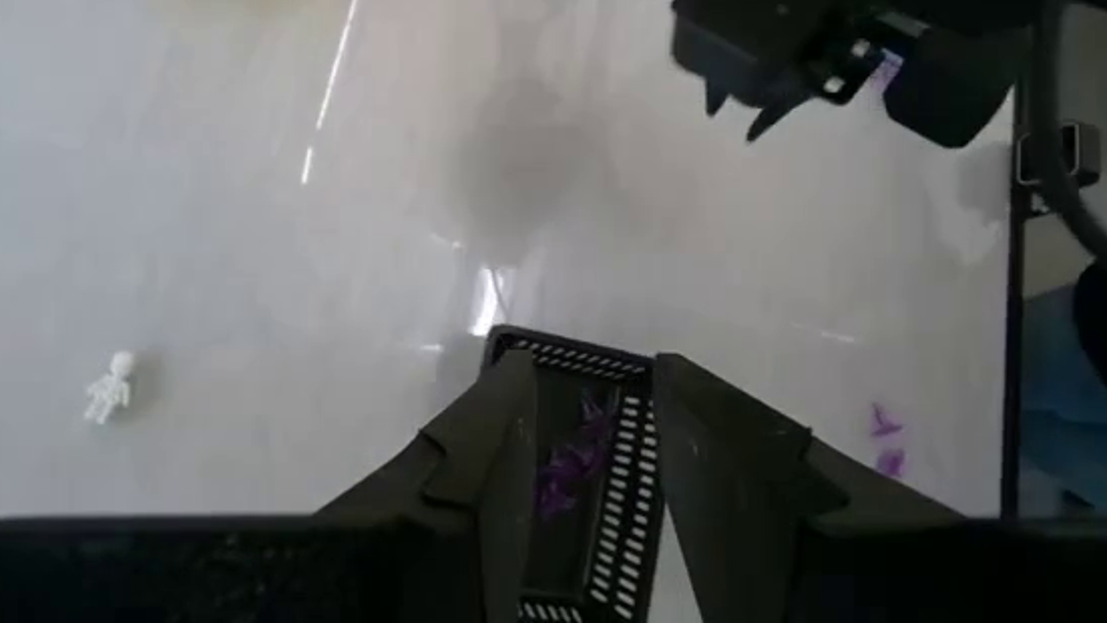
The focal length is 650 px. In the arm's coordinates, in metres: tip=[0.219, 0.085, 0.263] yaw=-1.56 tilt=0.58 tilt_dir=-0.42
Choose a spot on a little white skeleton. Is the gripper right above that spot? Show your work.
Little white skeleton: at (111, 390)
Where the gripper would land: (433, 381)
Gap right in the picture ≈ -0.159 m
Gap up in the picture ≈ -0.003 m
Picture right, in the arm's axes = (cos(yaw), sin(yaw)) = (cos(-1.56), sin(-1.56)) = (0.011, -1.000)
Picture up, in the arm's axes = (-sin(yaw), cos(yaw)) = (1.000, 0.011)
Move = gap right × picture right + gap up × picture up = -0.159 × (0.011, -1.000) + (-0.003) × (1.000, 0.011) = (-0.005, 0.159) m
Goal = tip + move = (0.219, 0.085) + (-0.005, 0.159) = (0.214, 0.244) m
Length of the move = √((-0.005)² + 0.159²) = 0.159 m
Lined up (within 0.02 m)? 0.159 ≥ 0.02, so no
